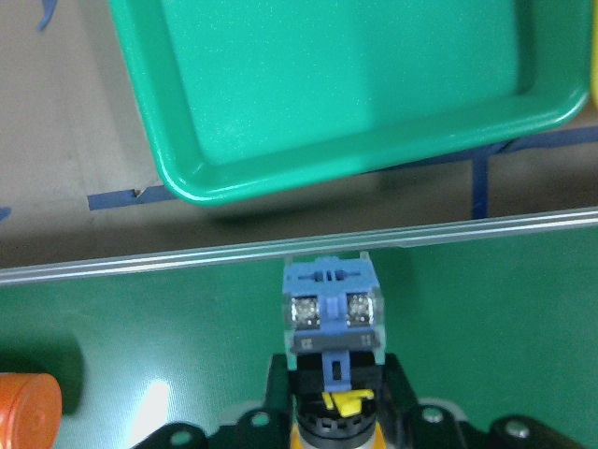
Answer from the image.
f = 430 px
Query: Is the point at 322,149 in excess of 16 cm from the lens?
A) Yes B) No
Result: A
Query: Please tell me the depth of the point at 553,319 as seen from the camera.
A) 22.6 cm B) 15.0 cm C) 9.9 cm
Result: A
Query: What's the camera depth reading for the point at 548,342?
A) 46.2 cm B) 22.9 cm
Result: B
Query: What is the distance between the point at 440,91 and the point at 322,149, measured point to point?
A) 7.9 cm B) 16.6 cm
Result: A
